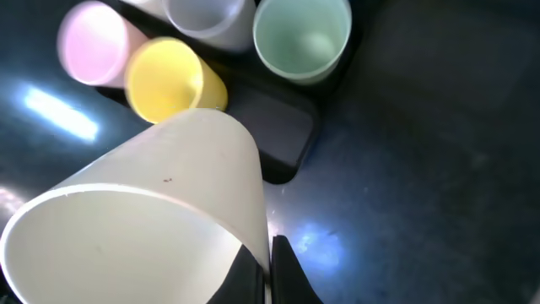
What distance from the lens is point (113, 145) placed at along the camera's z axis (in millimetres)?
354

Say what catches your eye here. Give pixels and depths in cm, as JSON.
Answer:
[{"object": "black tray", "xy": [278, 139], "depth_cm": 29.6}]

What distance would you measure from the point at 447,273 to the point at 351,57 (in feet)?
0.75

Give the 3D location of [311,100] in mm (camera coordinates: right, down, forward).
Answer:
(45, -56, 286)

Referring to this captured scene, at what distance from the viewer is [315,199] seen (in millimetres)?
291

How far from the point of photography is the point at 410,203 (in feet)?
0.88

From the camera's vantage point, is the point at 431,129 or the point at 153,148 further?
the point at 431,129

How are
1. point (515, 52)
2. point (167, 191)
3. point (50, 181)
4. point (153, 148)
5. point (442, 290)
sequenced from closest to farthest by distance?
point (167, 191), point (153, 148), point (515, 52), point (442, 290), point (50, 181)

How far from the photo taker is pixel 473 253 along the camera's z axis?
0.26 metres

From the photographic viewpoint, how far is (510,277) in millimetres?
252

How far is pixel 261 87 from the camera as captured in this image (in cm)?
29.8

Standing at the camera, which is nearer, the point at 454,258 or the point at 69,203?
the point at 69,203

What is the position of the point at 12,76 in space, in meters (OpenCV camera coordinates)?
(-0.366, -0.112, 0.392)

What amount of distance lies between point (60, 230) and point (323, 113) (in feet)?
0.78

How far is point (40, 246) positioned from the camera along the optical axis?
3.59 inches

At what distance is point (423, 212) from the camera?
0.874ft

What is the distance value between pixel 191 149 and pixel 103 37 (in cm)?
24.3

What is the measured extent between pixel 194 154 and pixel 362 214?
230mm
